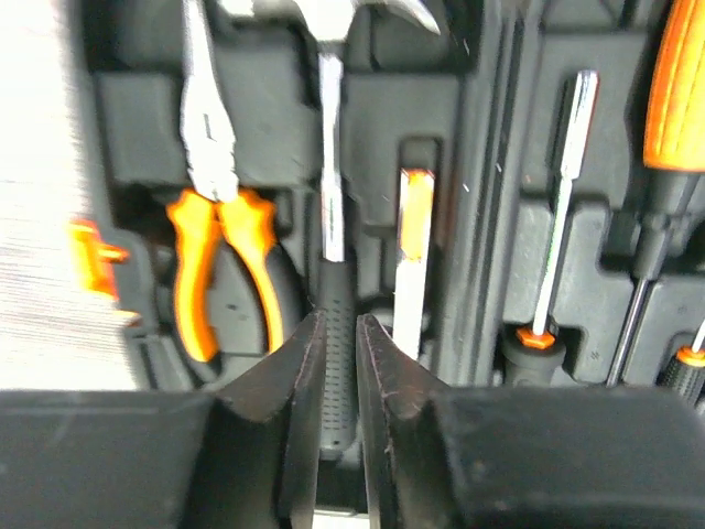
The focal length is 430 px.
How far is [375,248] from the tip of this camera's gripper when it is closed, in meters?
0.045

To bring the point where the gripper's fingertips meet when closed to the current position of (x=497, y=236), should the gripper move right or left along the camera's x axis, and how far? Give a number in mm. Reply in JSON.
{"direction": "right", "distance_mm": 58}

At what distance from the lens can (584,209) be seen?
0.517 ft

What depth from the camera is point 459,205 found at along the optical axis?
6.14 inches

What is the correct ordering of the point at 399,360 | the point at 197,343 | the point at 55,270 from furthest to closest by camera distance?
1. the point at 55,270
2. the point at 197,343
3. the point at 399,360

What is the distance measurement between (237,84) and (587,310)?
159 mm

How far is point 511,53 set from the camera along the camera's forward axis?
134 millimetres

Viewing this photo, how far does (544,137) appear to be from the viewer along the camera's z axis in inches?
6.17

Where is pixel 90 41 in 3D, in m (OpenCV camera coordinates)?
(-0.090, -0.080, 0.150)

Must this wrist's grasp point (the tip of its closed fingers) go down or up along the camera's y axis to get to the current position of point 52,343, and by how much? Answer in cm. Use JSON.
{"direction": "down", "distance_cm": 2.3}

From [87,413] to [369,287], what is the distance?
159 mm

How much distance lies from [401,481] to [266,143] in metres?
0.131

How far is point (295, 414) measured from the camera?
0.225 feet

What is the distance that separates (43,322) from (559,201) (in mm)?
262

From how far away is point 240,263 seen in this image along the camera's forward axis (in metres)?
0.186

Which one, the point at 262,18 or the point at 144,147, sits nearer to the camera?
the point at 262,18

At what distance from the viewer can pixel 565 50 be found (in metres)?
0.147

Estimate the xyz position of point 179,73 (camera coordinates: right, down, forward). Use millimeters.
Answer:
(-62, -73, 160)

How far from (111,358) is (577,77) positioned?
257 millimetres

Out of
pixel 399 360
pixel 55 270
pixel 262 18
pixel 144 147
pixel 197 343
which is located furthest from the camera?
pixel 55 270

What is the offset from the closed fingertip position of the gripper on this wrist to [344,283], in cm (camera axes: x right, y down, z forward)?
(0.1, -1.2, 3.3)

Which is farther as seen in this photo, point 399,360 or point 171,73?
point 171,73

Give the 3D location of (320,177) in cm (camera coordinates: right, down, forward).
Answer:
(-1.0, -3.5, 16.6)

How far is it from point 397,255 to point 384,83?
2.46 inches

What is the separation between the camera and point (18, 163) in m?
0.199

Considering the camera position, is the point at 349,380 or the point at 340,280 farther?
the point at 349,380

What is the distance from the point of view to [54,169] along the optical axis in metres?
0.198
